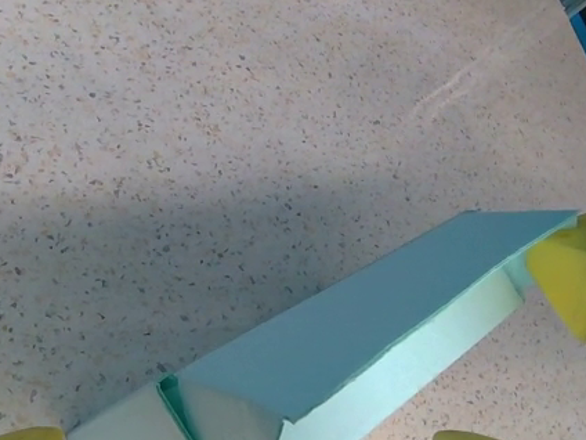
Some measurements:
Input: Depth of the box at <350, 359> from the viewer?
Output: 0.122m.
Input: Tell me which of the surface at <498, 132> and the surface at <293, 230> is more distant from the lens.
Output: The surface at <498, 132>.
Input: Depth reading at the table at <144, 94>?
Output: 0.291m.
Input: Which is the closer of the two, the surface at <335, 32> or the surface at <187, 20>?
Output: The surface at <187, 20>.
Input: Is the separation between the surface at <581, 330> and the camera under 0.33m? True or false?
Output: True.
Input: How far away does the surface at <6, 114> sit from the point where this was shot?
Output: 0.241m.
Input: depth of the surface at <42, 287>
Output: 0.215m.
Input: Work out how far the surface at <581, 330> is from the table at <144, 94>.
Output: 0.231m.
